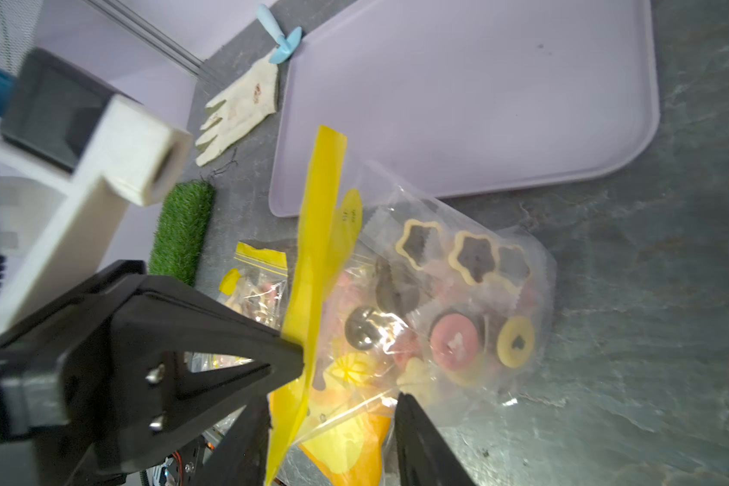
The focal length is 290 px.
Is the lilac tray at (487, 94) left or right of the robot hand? right
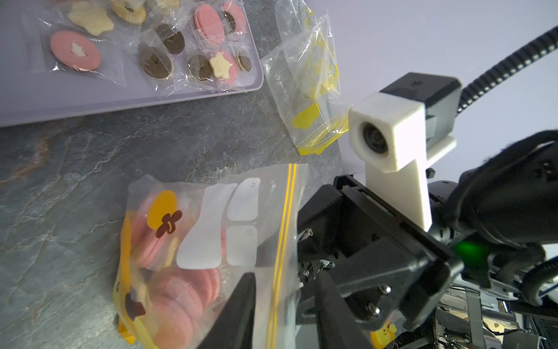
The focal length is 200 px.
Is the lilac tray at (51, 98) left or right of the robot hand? left
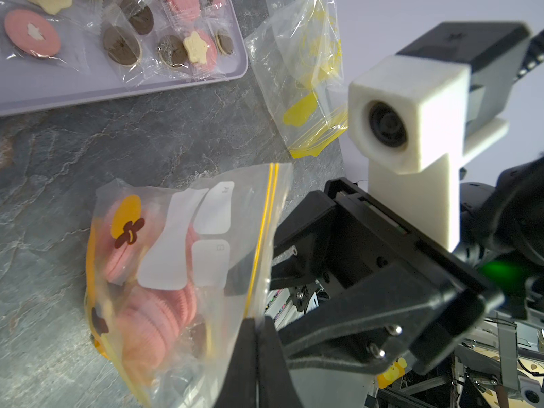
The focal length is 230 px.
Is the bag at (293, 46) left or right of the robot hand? right
